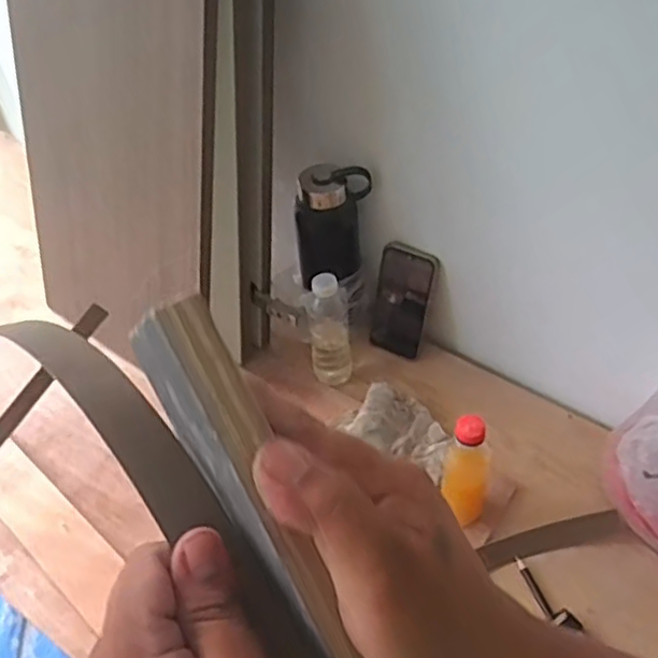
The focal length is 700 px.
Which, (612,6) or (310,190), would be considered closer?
(612,6)

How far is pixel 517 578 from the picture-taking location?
794 millimetres

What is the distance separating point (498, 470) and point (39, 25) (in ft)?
2.610

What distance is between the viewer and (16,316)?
3.725 feet

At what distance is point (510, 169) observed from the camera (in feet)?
2.750

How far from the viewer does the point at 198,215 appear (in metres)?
0.810

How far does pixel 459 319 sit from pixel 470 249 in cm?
11.0

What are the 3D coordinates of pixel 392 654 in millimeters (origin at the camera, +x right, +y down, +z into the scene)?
(22, 111, 237)

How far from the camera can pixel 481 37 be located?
76.9 cm

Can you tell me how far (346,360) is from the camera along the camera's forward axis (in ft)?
3.241

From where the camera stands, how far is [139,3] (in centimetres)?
73.3

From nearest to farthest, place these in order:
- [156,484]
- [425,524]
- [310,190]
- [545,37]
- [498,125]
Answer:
[425,524], [156,484], [545,37], [498,125], [310,190]

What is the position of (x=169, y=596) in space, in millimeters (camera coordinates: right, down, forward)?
(-58, 97, 252)

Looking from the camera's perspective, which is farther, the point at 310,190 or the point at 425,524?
the point at 310,190

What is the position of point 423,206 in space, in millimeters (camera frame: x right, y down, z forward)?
(127, -164, 939)

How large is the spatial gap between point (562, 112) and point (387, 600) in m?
0.650

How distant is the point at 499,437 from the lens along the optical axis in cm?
93.5

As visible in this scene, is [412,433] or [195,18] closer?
[195,18]

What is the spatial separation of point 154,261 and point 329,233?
23.4cm

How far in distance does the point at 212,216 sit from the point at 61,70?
10.30 inches

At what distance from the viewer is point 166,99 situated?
772 mm

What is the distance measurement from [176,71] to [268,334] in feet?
1.376

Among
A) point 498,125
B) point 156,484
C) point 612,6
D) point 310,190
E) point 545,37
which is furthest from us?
point 310,190
